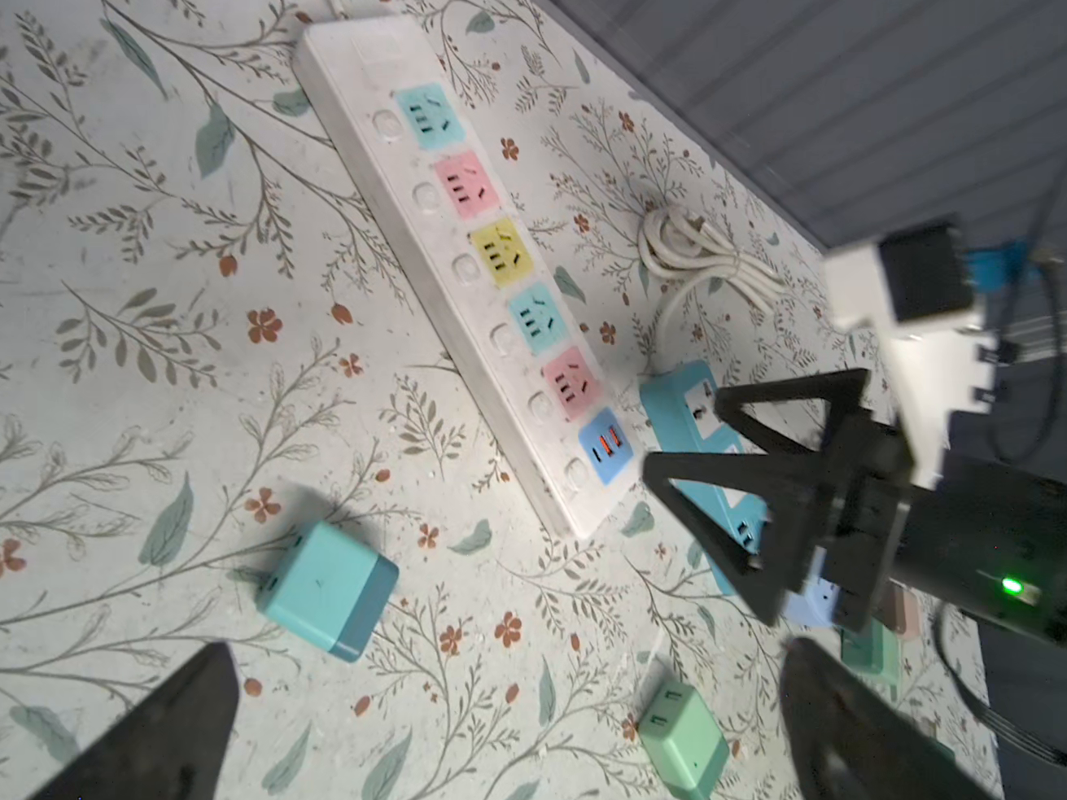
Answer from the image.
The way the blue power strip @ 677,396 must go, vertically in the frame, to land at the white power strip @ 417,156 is up.
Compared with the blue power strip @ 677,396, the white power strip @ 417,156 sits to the left in the photo.
